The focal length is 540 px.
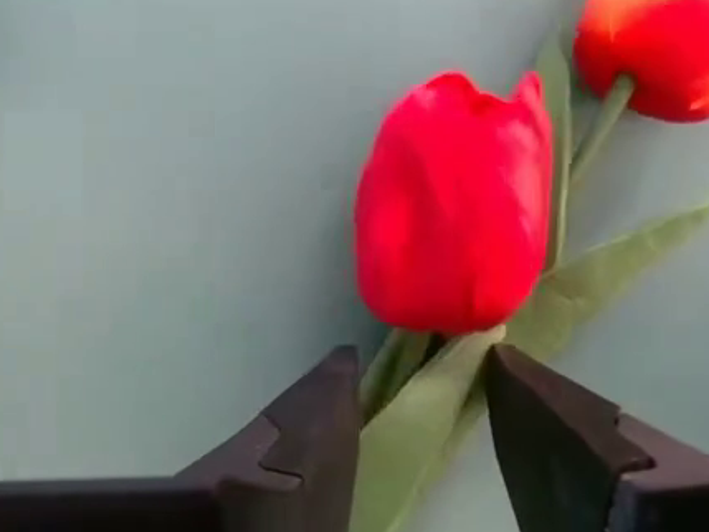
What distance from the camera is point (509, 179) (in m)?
0.081

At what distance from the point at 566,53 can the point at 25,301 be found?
0.398ft

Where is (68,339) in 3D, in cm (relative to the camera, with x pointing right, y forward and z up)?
(-5.8, 11.2, -1.5)

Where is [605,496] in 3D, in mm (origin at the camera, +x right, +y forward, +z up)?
(29, 60, -27)

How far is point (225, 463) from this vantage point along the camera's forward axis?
0.061 metres

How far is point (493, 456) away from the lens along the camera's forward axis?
115 mm

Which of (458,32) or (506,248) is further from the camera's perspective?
(458,32)

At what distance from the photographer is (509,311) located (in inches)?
3.44

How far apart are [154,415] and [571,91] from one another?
0.361 feet

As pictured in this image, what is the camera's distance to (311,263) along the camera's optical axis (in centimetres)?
11.2

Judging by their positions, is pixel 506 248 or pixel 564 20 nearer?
pixel 506 248

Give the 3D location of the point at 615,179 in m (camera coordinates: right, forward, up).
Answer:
(0.055, 0.110, 0.018)

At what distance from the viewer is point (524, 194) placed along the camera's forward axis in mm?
82

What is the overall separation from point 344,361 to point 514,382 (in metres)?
0.029

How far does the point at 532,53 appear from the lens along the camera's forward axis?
0.109 m

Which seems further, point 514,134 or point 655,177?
point 655,177

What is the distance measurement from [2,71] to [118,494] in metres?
0.103

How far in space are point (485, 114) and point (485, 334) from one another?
0.042m

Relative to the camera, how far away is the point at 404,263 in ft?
0.288

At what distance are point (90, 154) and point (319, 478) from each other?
8.2 centimetres

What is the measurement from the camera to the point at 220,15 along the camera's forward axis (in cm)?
10.7
